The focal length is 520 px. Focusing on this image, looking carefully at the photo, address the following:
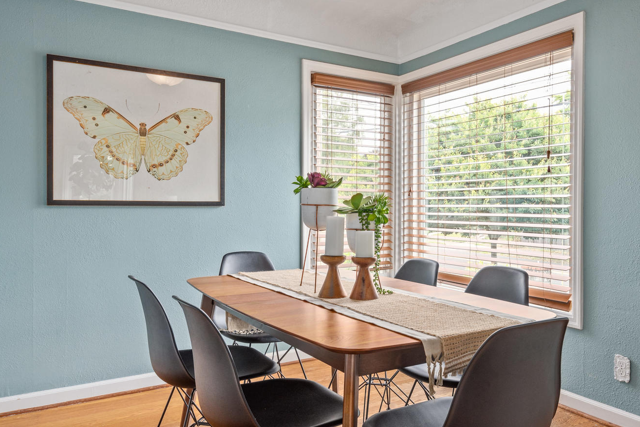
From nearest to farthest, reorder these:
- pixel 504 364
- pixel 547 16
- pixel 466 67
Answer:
pixel 504 364
pixel 547 16
pixel 466 67

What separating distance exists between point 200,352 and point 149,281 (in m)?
1.93

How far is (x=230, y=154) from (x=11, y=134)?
1236mm

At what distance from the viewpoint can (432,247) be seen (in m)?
3.90

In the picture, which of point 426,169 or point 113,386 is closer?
point 113,386

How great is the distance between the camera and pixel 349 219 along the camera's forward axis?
7.12 feet

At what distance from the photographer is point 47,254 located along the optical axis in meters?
3.11

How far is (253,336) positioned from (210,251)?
99 cm

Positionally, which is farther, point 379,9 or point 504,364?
point 379,9

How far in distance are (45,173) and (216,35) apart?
1373 mm

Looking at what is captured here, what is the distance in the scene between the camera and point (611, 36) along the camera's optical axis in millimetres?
2609

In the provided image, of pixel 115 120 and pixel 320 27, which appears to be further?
pixel 320 27

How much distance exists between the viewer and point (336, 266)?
2.15m

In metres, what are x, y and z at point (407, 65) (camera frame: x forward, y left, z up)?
(4.19, -0.72, 1.20)

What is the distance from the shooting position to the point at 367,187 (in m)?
4.16

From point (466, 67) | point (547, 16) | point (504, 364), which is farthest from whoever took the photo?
point (466, 67)

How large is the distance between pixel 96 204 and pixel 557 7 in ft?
9.60

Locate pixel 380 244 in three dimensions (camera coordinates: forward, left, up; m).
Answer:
(2.17, -0.25, -0.13)

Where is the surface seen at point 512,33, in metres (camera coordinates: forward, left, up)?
(3.18, -1.21, 1.13)

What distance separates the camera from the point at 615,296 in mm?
2613

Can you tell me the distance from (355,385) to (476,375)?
1.16 ft

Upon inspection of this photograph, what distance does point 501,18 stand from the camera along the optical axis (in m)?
3.22

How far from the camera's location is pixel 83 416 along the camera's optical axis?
116 inches
